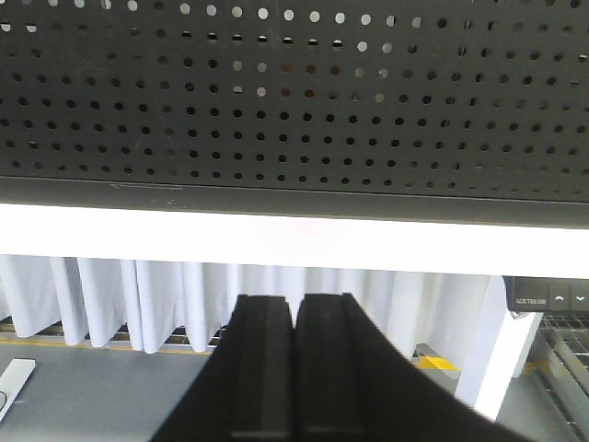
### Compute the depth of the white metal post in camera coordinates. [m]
I'd estimate 0.727 meters.

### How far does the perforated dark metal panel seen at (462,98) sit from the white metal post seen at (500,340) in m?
~0.549 meters

